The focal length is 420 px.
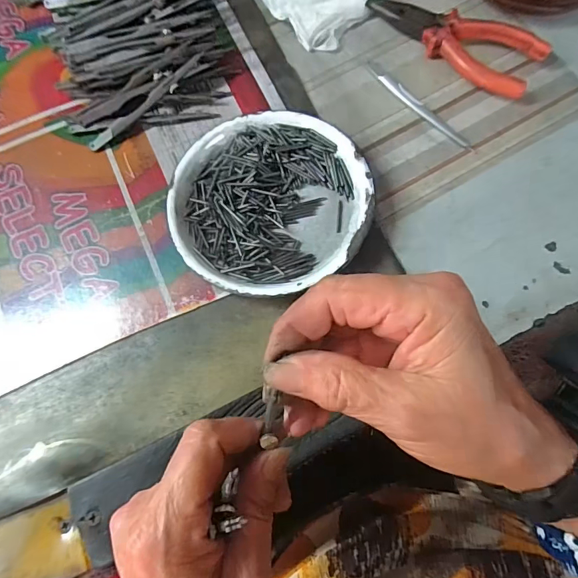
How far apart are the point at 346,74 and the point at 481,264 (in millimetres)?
180

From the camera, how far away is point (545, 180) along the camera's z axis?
0.948 feet

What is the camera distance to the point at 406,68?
1.078 feet

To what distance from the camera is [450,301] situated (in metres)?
0.143

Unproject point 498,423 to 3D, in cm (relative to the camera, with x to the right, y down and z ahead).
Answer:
(7.5, 4.8, 14.1)

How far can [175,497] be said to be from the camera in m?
0.150

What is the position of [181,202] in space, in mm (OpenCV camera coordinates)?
(-71, -57, 291)

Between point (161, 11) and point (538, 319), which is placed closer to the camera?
point (538, 319)

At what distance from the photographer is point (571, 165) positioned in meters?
0.292

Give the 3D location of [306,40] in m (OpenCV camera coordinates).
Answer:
(0.015, -0.190, 0.340)

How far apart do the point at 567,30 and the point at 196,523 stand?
42.1cm

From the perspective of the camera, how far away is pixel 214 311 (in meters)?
0.274

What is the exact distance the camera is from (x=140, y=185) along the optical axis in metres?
0.311

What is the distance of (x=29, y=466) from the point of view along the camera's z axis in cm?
24.3

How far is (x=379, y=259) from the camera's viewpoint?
0.275 metres

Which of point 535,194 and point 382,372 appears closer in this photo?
point 382,372

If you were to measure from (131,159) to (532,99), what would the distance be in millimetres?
299

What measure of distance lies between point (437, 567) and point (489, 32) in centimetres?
37.1

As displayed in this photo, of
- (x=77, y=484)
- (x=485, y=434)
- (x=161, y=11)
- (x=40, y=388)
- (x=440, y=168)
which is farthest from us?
(x=161, y=11)

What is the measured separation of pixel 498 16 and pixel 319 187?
0.214 meters

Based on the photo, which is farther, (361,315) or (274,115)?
(274,115)

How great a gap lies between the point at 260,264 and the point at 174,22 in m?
0.192

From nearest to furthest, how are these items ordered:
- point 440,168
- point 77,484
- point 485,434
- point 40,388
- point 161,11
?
point 485,434 → point 77,484 → point 40,388 → point 440,168 → point 161,11
